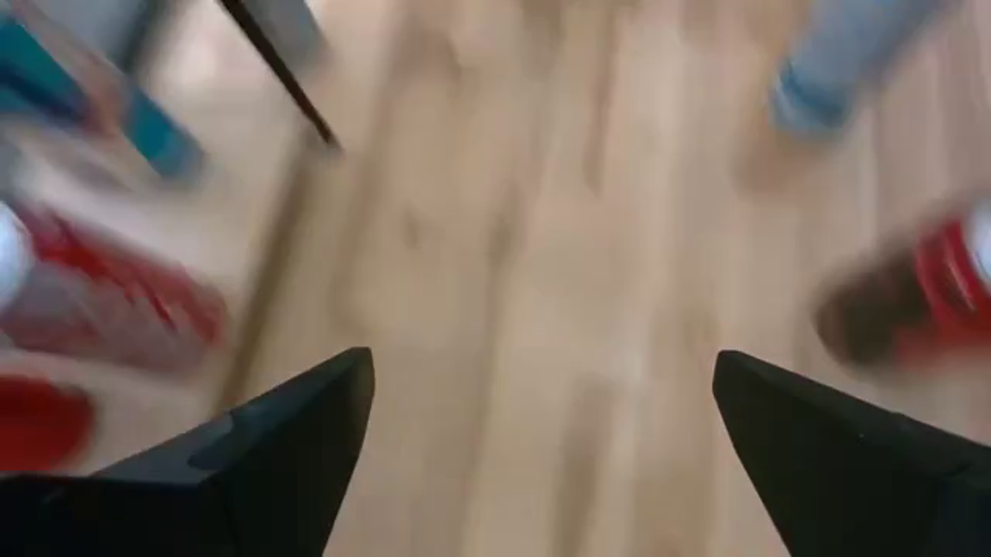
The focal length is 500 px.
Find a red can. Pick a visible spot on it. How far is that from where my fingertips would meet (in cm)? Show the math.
Where the fingertips would meet: at (546, 370), depth ≈ 11.0 cm
Red can: at (101, 304), depth ≈ 21.5 cm
Ahead = object depth - fingertip depth = 21.5 - 11.0 = 10.5 cm
Right of the fingertips ≈ -18.2 cm
Down from the fingertips ≈ -1.0 cm
Total distance = √(ahead² + right² + down²) = √(10.5² + (-18.2)² + (-1.0)²) = 21.0 cm
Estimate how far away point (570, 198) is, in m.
0.351
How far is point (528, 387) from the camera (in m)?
0.314
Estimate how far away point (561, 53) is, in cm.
39.0
